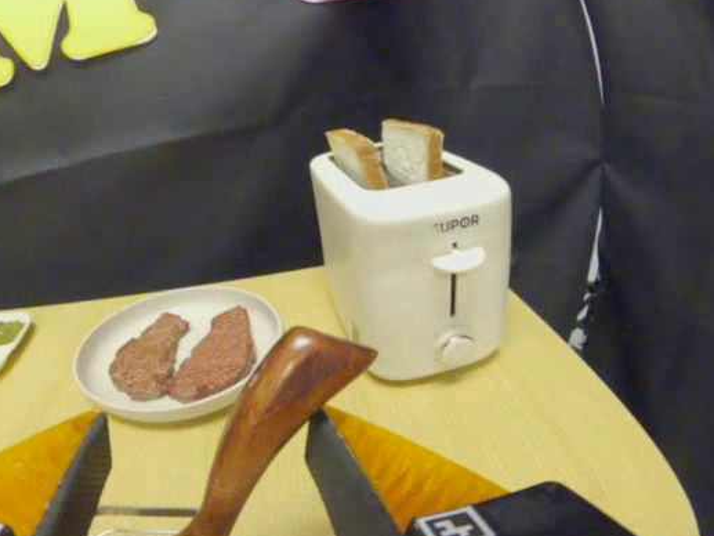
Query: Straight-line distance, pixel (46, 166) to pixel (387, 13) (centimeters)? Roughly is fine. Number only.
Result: 58
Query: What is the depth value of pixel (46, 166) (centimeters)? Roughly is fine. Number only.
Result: 51
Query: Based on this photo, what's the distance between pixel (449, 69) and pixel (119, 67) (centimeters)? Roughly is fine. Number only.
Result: 49
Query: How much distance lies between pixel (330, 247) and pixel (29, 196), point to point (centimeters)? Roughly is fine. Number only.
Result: 49
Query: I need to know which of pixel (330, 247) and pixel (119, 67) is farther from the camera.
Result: pixel (119, 67)
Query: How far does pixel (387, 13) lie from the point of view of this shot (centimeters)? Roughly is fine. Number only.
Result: 54
